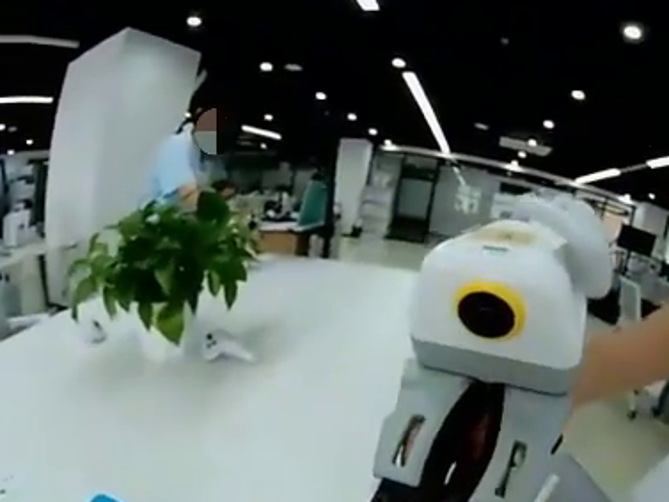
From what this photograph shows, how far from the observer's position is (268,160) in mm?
5894

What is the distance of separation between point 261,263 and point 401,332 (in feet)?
2.768

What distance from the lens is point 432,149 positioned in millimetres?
5971

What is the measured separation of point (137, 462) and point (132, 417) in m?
0.112

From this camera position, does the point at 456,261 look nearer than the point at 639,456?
Yes

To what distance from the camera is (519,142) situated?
18.116 ft

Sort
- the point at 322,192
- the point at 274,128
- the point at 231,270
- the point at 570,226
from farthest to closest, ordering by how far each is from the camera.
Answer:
the point at 274,128
the point at 322,192
the point at 231,270
the point at 570,226

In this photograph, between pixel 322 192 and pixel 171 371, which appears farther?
pixel 322 192

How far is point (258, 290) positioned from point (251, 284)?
72 millimetres

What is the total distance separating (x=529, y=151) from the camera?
5.556m

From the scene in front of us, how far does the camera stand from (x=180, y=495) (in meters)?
0.358

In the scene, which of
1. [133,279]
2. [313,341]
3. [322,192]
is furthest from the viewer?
[322,192]

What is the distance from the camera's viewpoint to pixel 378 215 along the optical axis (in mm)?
6164

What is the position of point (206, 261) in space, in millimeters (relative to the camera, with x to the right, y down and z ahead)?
(-231, 9, 653)

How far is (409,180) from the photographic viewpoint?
19.794 ft

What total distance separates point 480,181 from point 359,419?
5892mm

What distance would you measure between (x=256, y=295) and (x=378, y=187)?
5.182 metres

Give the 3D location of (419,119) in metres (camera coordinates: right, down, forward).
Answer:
(1.279, -2.240, 5.895)

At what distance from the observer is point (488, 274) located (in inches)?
4.75

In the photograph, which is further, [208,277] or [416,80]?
[416,80]

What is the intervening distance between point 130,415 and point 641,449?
2.708 metres

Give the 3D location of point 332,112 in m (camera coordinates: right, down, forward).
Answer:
(-0.116, -2.184, 5.627)

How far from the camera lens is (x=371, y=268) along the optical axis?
5.468 ft
